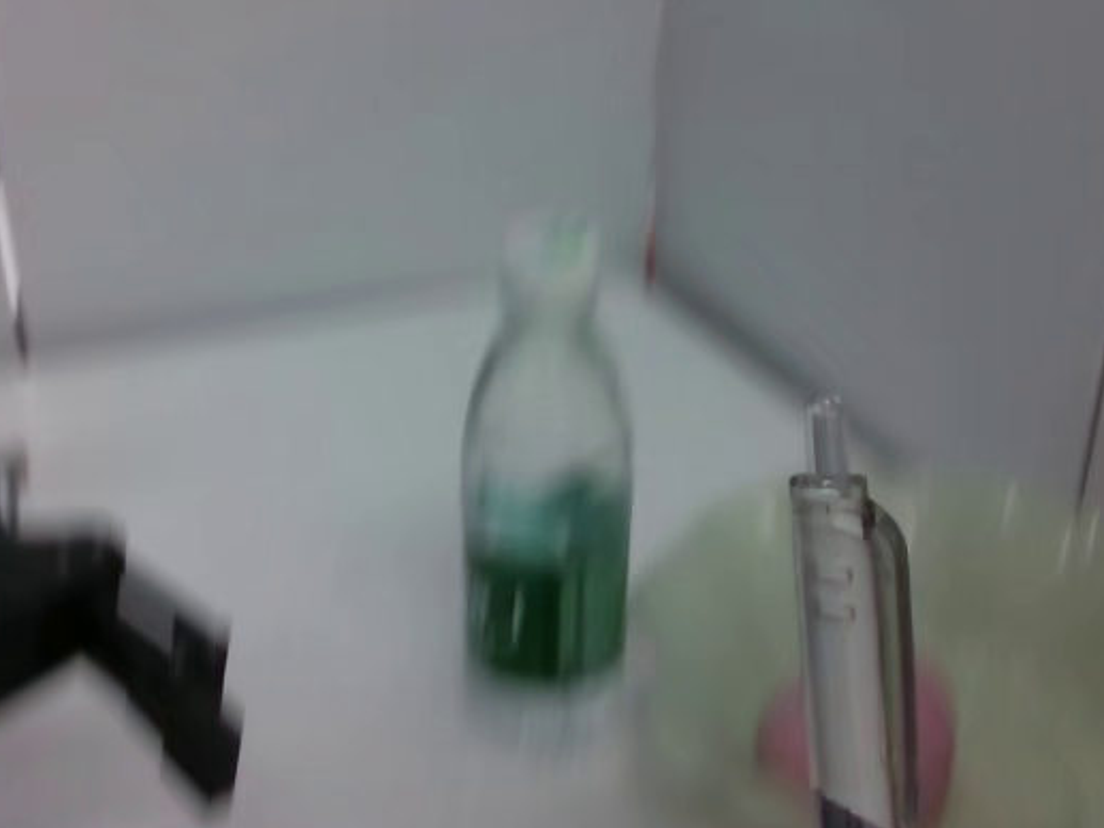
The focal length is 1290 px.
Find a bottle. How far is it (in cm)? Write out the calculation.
Location: (549, 436)
Opposite edges: (547, 218), (547, 683)
Apparent size = 683 - 218 = 465 px
True size: about 15.9 cm
Distance from the camera = focal length * true size / apparent size = 1290 * 15.9 / 465 = 44.1 cm
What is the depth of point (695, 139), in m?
0.807
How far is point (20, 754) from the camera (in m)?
0.467
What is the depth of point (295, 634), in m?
0.528
